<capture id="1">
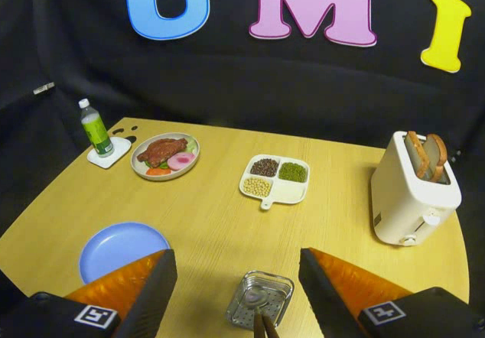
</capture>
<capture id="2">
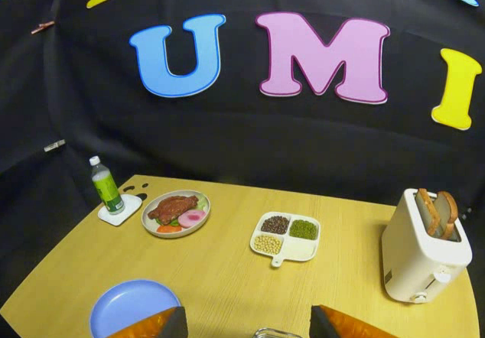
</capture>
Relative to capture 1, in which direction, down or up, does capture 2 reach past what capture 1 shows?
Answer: up
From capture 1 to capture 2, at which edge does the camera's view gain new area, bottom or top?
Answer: top
